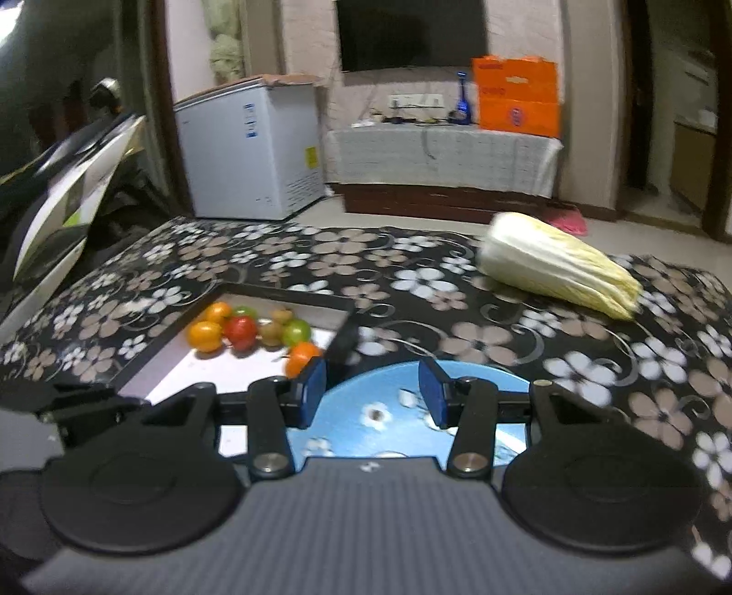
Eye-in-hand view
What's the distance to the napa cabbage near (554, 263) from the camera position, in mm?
335 mm
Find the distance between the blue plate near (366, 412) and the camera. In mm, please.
240 mm
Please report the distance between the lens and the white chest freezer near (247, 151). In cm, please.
179.4 cm
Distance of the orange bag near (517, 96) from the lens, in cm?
134.5 cm
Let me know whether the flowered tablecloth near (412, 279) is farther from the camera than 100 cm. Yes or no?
no
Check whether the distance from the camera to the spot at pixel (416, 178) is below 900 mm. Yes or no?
no
